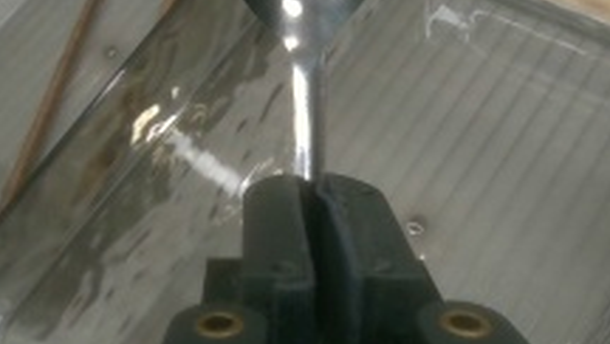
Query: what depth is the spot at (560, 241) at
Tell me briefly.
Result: Its depth is about 25.1 centimetres.
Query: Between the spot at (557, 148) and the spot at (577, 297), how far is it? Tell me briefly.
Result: 6.3 centimetres or so.
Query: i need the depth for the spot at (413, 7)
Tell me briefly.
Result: Around 30.4 centimetres.
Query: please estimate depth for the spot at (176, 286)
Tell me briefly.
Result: It's 26.1 centimetres away.
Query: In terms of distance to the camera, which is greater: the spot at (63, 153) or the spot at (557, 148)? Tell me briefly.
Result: My answer is the spot at (557, 148).
